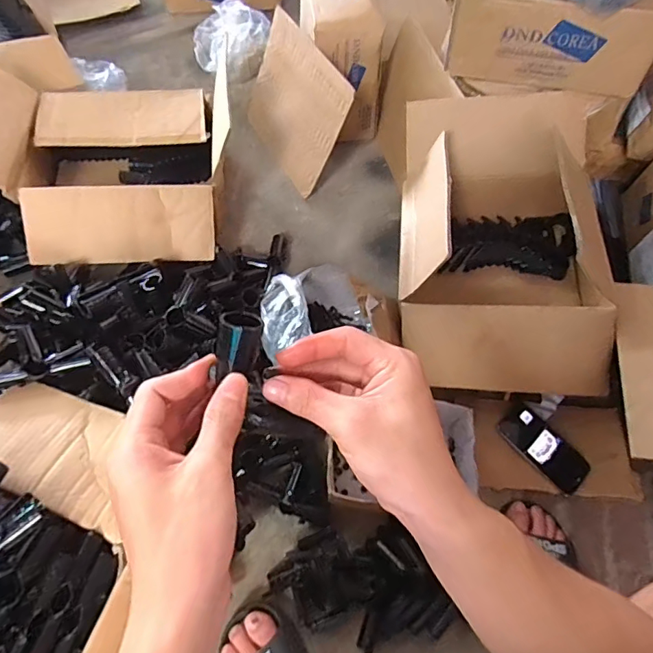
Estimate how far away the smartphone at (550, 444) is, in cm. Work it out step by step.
Opposite edges: (506, 413), (583, 483)
True size across the view ≈ 16.8 cm
Size in the image = sqrt((583 - 506)^2 + (483 - 413)^2) = 104 px
Focal length ≈ 480 px
Depth = focal length * true size / size in the image = 480 * 16.8 / 104 = 77.5 cm
